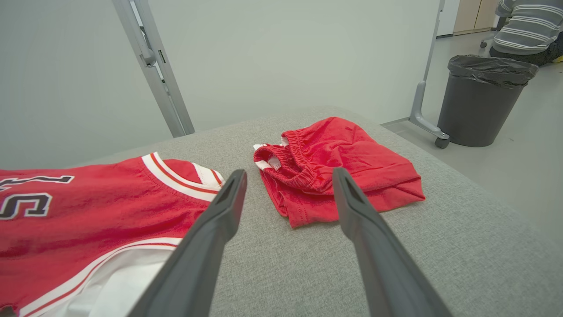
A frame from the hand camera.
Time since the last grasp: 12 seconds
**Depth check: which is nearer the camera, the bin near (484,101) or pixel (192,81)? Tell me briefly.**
Pixel (192,81) is nearer the lens.

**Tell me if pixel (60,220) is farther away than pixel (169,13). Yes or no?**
no

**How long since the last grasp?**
It has been 12 seconds since the last grasp.

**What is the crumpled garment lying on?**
The crumpled garment is lying on a grey, speckled surface.

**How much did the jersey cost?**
The photo doesn't show a price, so I can't tell how much the jersey cost.

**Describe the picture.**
Two dark gripper fingers point toward a grey surface holding a red and white jersey and a crumpled red garment, with a lined black bin and part of a person in a striped top in the background.

